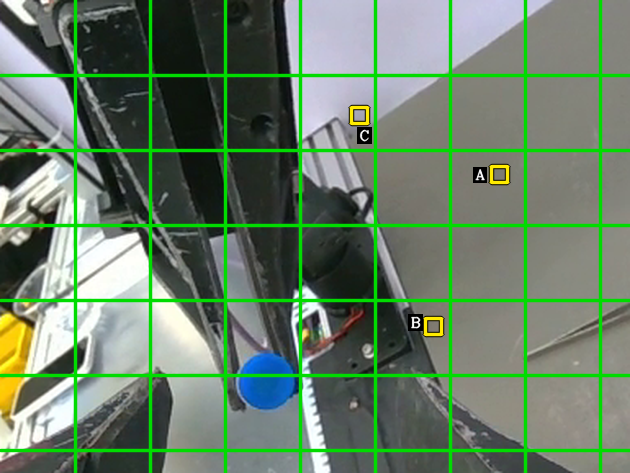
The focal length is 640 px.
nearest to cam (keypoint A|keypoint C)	keypoint A
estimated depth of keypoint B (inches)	22.5
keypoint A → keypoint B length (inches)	6.8
